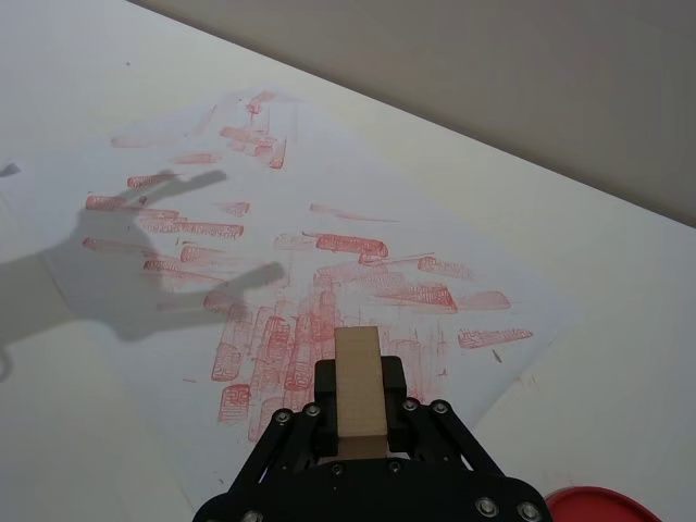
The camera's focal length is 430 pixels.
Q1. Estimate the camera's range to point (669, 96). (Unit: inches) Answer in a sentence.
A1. Point (669, 96) is at a depth of 10.5 inches.

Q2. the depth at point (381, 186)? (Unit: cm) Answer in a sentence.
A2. Point (381, 186) sits 29.9 centimeters from the camera.

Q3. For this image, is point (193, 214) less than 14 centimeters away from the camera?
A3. No

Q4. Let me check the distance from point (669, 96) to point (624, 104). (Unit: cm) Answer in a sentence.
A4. Between point (669, 96) and point (624, 104), the distance is 2.4 centimeters.

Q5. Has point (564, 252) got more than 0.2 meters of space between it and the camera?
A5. Yes

